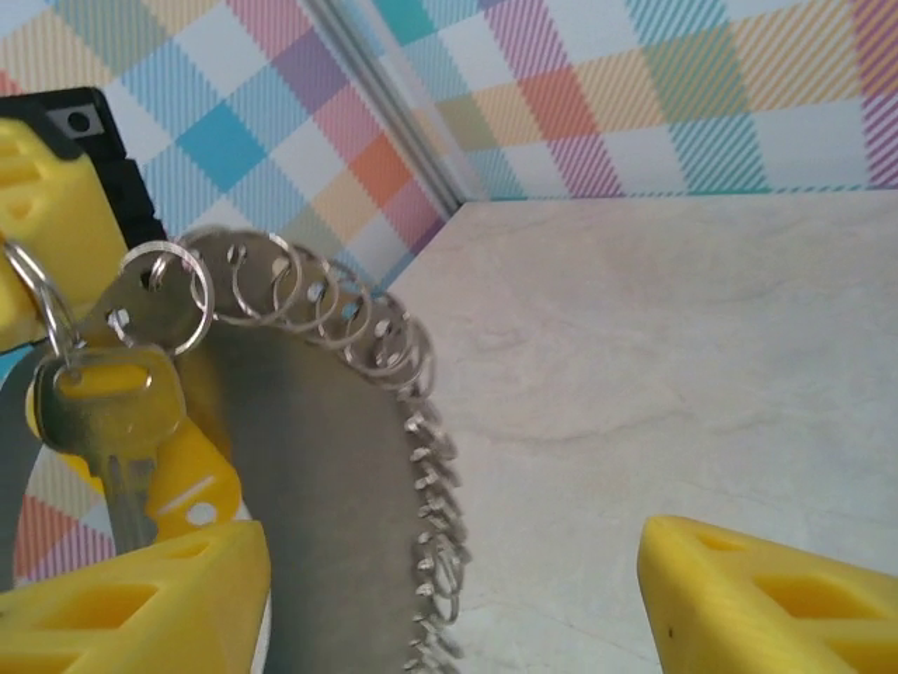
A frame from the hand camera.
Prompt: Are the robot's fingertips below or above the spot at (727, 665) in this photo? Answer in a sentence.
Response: In the photo, the robot's fingertips are above the spot at (727, 665).

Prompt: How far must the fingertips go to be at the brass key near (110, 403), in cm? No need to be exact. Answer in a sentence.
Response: The gap is 7 cm.

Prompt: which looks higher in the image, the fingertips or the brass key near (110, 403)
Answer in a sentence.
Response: In the image, the brass key near (110, 403) appears higher than the fingertips.

